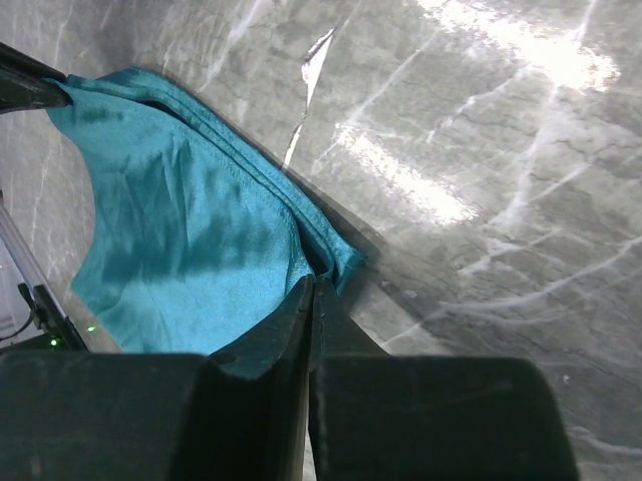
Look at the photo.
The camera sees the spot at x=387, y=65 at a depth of 0.136 metres.
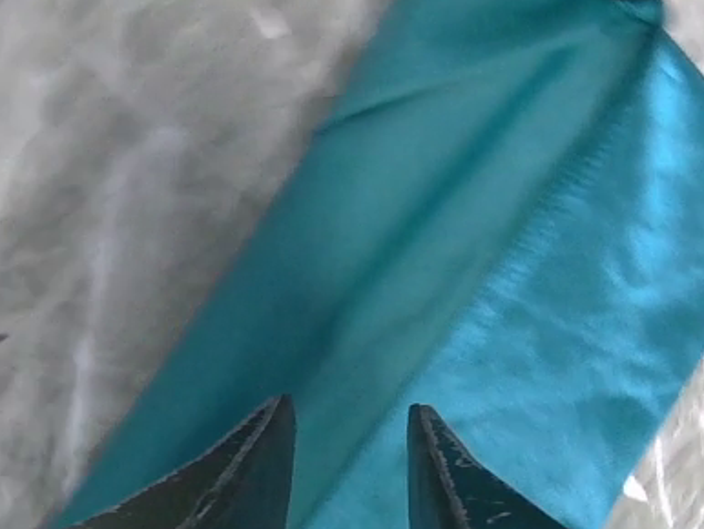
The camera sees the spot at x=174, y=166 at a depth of 0.168 metres.
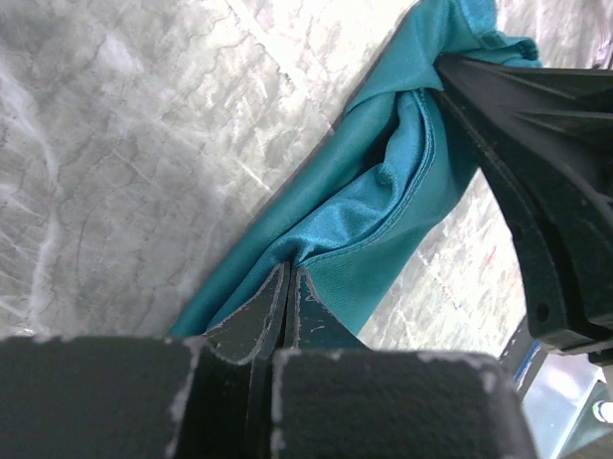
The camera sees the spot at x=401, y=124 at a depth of 0.162 metres.
